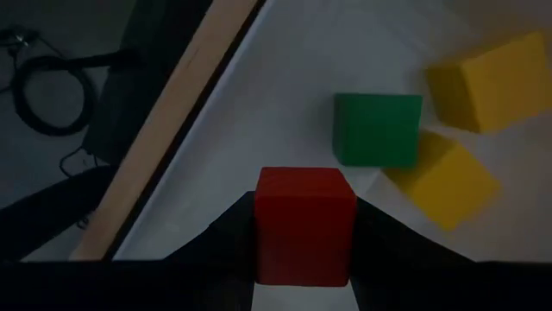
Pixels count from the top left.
Moving the red block near (305, 198) toward the yellow brick near (449, 185): is that a move to the left or to the right in this view?
A) left
B) right
B
In image coordinates, must the green cube near (376, 119) move up or down to reach the yellow brick near (449, 185)?
A) down
B) up
A
Is the red block near (305, 198) under 1 cm across?
A) Yes
B) No
B
From where the camera sits, is the yellow brick near (449, 185) closer or farther than the red block near (305, 198)?
A) farther
B) closer
A
